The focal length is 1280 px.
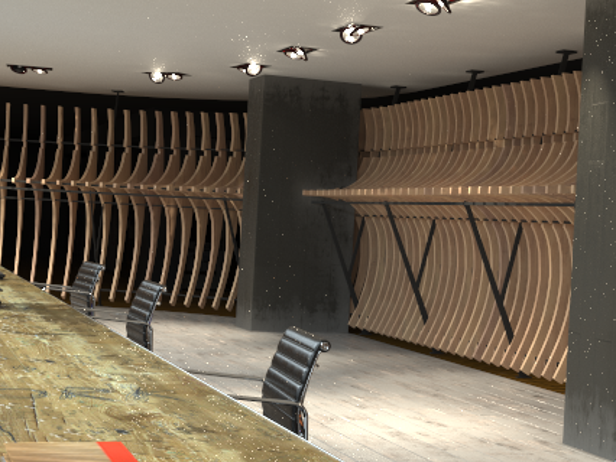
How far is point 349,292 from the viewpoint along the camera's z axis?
14273 millimetres

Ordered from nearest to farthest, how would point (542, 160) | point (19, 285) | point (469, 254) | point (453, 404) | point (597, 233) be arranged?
1. point (597, 233)
2. point (19, 285)
3. point (453, 404)
4. point (542, 160)
5. point (469, 254)

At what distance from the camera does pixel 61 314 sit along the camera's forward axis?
226 inches

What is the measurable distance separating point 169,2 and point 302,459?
747 cm

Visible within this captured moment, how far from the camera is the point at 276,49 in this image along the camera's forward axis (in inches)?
467

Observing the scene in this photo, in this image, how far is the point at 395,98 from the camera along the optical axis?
46.8 feet

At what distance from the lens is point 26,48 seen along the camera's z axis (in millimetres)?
12984

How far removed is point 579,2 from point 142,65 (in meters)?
6.49

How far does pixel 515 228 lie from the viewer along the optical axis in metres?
10.8

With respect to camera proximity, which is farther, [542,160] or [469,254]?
[469,254]

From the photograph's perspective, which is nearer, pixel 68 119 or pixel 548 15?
pixel 548 15

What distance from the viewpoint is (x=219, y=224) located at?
16.3 meters

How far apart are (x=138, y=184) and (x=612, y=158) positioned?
385 inches

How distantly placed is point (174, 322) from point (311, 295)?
1.62 m

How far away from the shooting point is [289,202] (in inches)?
553

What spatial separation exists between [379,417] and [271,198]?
6.15 m

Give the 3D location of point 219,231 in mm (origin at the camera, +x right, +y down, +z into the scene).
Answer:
(-1103, 7, 16275)

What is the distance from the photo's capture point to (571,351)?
7310mm

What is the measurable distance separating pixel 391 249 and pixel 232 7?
15.6ft

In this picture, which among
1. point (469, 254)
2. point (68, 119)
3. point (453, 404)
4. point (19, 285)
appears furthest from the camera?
point (68, 119)

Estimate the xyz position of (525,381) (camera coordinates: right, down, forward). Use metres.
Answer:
(1.79, 1.25, 10.46)

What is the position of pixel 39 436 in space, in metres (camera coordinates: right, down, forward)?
(-0.53, 0.41, 2.64)

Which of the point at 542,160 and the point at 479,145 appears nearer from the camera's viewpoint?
the point at 542,160
